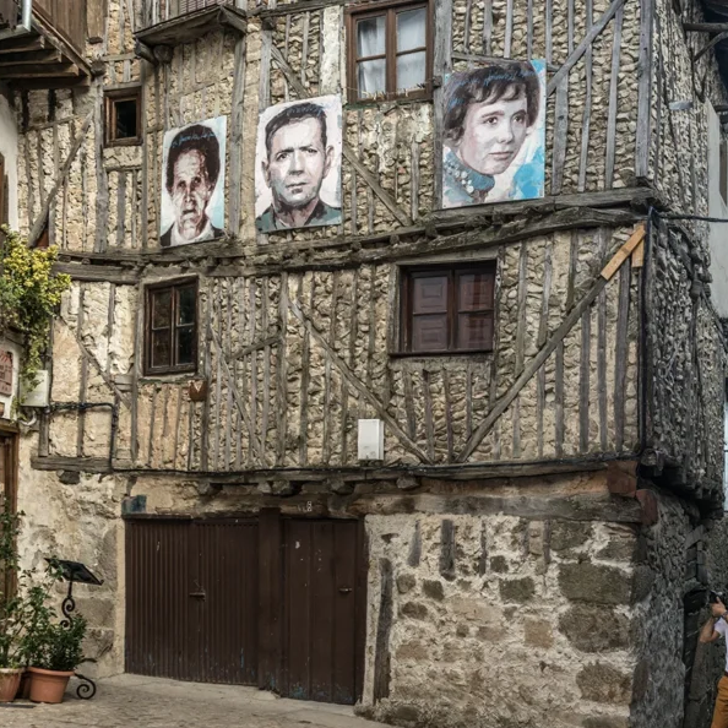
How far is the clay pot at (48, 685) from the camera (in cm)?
1039.1
